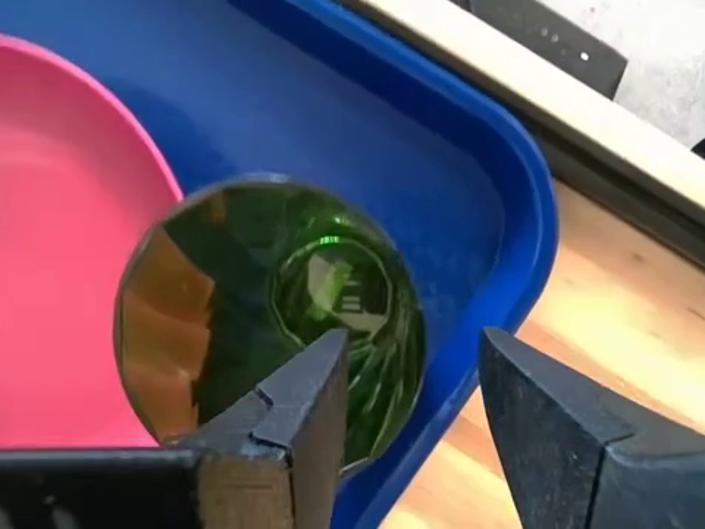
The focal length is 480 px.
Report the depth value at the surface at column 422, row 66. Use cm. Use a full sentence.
From the lens, the surface at column 422, row 66 is about 21 centimeters away.
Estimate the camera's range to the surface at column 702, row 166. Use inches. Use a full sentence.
From where the picture was taken, the surface at column 702, row 166 is about 8 inches away.
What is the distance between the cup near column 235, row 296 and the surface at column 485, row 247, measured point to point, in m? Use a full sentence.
The surface at column 485, row 247 lies at a distance from the cup near column 235, row 296 of about 0.13 meters.
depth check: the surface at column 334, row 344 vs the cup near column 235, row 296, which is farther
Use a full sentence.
In this photo, of the surface at column 334, row 344 and the cup near column 235, row 296, the more distant one is the cup near column 235, row 296.
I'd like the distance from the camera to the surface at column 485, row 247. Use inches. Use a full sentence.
The surface at column 485, row 247 lies at roughly 9 inches from the camera.
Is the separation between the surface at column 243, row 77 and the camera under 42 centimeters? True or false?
true
